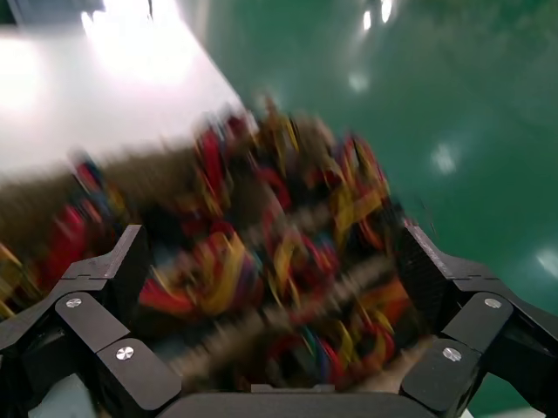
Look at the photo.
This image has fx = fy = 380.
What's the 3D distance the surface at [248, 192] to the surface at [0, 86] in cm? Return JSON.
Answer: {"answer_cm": 69.2}
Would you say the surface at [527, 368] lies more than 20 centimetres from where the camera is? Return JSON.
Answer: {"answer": false}
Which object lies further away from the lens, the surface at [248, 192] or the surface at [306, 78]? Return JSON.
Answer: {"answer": "surface at [306, 78]"}
